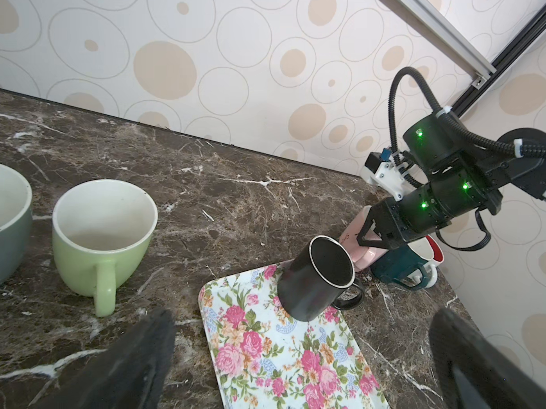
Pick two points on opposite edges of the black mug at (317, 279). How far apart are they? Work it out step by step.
True span: about 11.9 cm
Edge pixels: (279, 298), (352, 263)
Span in the image = sqrt((352 - 279)^2 + (298 - 263)^2) = 81 px
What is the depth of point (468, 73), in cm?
73.5
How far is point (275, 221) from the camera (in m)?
0.515
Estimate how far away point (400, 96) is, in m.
0.722
